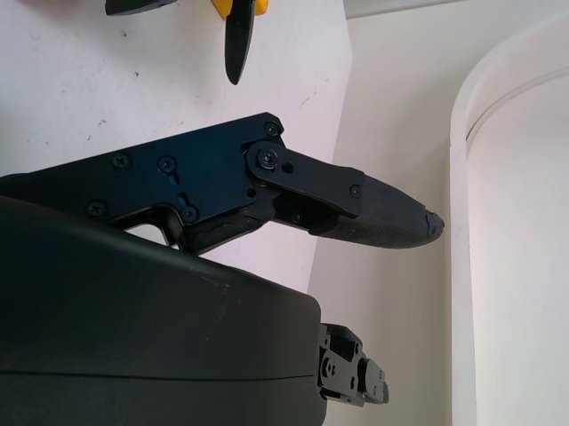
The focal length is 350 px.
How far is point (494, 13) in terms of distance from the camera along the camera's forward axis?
69.3 cm

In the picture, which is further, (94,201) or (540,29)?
(540,29)

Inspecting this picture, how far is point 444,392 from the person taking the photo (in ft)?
1.596

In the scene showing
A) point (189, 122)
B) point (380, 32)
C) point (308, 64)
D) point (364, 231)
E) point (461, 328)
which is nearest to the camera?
point (364, 231)

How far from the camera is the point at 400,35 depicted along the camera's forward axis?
76.0 centimetres

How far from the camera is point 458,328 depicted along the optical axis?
431 mm

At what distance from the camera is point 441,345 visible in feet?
1.668

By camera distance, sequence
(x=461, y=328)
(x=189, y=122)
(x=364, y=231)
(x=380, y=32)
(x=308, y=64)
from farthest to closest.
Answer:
(x=380, y=32)
(x=308, y=64)
(x=461, y=328)
(x=189, y=122)
(x=364, y=231)

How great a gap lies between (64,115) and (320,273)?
18.81 inches

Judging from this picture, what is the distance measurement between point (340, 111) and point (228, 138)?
0.692m

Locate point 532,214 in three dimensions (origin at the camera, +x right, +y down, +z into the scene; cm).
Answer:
(38.0, 0.1, 54.6)

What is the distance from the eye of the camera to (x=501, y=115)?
2.039 ft

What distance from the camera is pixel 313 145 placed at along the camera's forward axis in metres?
0.603

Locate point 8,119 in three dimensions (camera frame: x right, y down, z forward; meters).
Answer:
(-0.145, -0.049, 0.177)

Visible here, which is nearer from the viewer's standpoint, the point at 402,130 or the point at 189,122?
the point at 189,122

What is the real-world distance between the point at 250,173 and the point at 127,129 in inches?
7.93

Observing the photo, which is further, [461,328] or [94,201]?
[461,328]

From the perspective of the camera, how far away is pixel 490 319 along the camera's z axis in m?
0.513

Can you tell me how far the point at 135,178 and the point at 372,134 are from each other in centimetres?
66.3

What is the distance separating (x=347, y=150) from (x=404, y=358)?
0.391 metres

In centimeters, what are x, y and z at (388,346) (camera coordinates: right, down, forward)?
(14.9, 20.4, 53.3)

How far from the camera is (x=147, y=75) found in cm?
26.0
